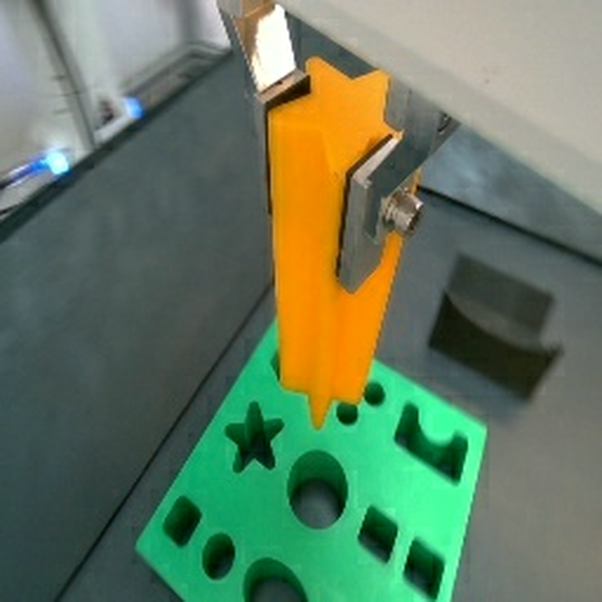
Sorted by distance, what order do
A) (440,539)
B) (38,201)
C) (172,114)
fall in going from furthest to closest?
(172,114), (38,201), (440,539)

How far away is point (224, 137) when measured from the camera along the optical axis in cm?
48.1

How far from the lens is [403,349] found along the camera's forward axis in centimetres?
45.5

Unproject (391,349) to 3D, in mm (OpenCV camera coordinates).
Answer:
(121, 42, 456)

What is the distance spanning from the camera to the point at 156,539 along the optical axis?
0.30 meters

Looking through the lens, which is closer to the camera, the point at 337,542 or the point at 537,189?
the point at 337,542

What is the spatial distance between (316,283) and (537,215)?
53.1 cm

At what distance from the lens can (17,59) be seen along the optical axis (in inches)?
26.23

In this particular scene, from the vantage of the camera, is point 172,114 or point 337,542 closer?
point 337,542

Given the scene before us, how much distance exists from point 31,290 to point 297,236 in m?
0.30

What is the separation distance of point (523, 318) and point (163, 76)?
0.91 m

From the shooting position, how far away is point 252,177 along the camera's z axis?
1.648 feet

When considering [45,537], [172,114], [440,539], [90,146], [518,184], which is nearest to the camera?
[440,539]

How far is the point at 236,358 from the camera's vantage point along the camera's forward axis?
45.3 cm

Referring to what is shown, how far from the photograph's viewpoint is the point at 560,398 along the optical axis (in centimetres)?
41.5

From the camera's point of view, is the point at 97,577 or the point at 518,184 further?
the point at 518,184

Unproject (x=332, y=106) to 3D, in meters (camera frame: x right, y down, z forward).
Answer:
(0.014, -0.054, 0.135)

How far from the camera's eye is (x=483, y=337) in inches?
15.88

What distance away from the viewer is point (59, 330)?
343 mm

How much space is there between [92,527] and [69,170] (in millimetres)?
273

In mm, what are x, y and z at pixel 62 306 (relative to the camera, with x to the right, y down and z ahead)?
(-220, 2, 346)

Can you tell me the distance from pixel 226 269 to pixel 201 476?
0.20 metres

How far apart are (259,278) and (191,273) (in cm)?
9.7
